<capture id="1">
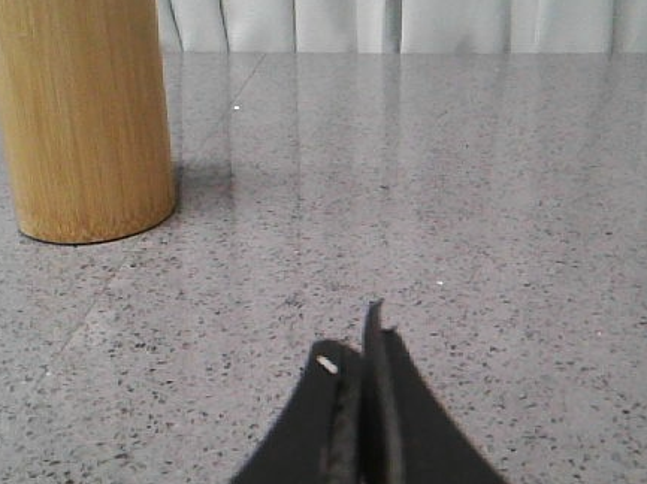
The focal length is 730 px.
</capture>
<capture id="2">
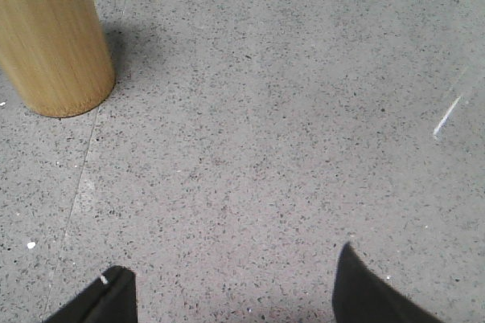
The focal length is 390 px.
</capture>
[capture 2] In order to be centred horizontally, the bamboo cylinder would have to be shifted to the right.
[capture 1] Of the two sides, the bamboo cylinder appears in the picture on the left.
